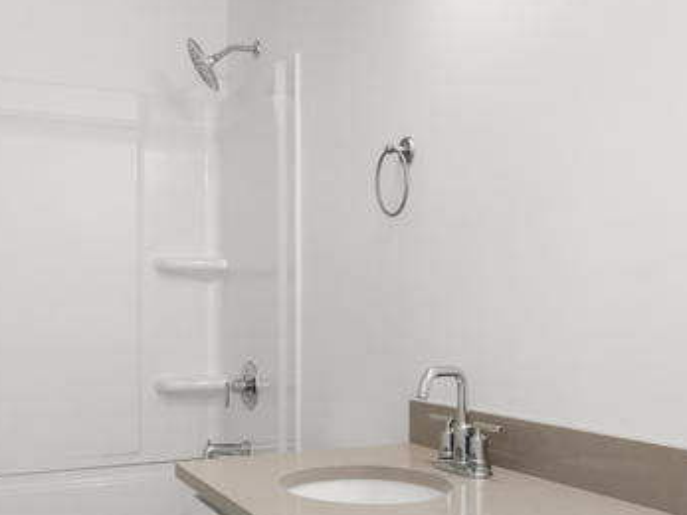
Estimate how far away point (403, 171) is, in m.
2.08
